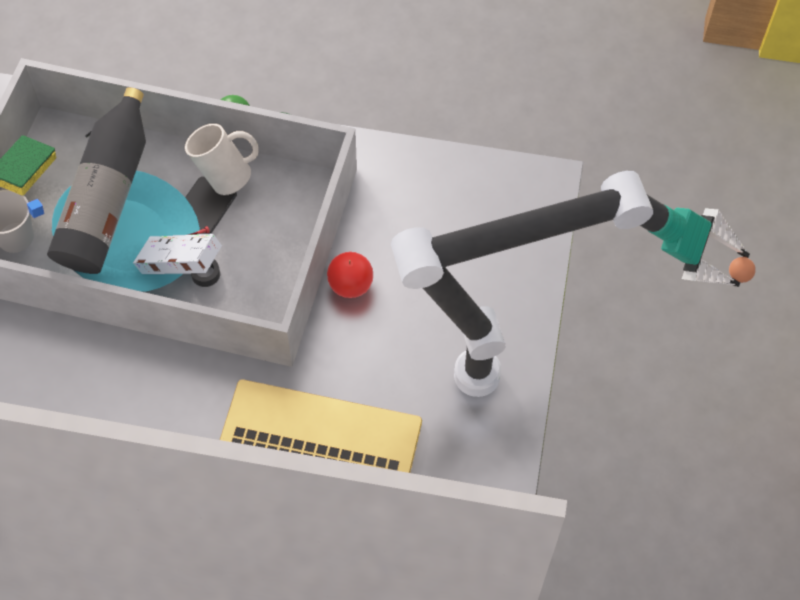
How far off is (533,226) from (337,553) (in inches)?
19.96

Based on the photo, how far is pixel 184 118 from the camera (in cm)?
231.1

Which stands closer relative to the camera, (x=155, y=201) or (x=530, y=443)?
(x=530, y=443)

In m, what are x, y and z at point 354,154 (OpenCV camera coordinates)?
(-0.078, -0.250, 2.276)

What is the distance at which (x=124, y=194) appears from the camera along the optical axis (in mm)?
2132

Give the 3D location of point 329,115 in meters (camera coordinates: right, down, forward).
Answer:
(-0.181, -0.475, 3.413)

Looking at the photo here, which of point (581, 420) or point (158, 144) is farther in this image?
point (581, 420)

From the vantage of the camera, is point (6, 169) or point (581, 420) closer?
point (6, 169)

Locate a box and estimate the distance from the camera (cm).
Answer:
(177,254), 213.3 cm

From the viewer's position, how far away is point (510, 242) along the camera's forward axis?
1.788m

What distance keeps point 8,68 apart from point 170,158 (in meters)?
1.350

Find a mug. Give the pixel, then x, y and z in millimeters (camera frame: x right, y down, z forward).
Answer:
(221, 157), at (-298, -238, 2213)

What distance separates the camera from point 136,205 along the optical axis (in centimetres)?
226.0

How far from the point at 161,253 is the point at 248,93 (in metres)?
1.371

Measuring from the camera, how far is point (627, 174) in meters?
1.856

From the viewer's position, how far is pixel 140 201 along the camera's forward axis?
226.5 centimetres

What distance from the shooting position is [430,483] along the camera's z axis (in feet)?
4.822

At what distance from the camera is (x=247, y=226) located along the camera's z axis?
2.272 metres

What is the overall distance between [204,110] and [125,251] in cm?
28.1
